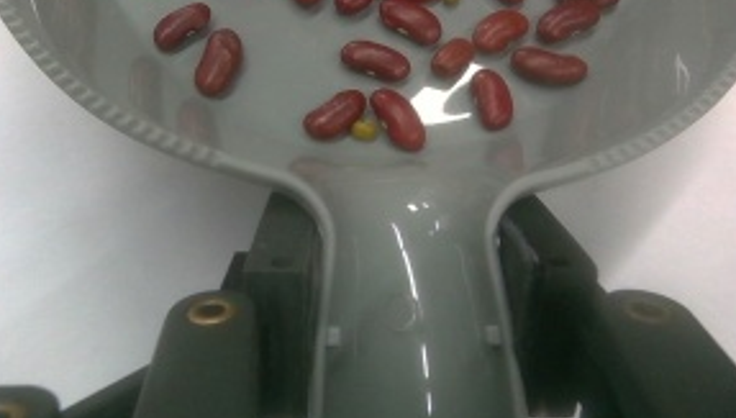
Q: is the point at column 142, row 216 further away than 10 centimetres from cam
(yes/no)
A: Yes
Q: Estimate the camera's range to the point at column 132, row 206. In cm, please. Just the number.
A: 15.5
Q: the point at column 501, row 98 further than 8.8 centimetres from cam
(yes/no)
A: Yes
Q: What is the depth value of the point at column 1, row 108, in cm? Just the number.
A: 15.9
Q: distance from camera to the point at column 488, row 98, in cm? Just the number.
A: 17.5
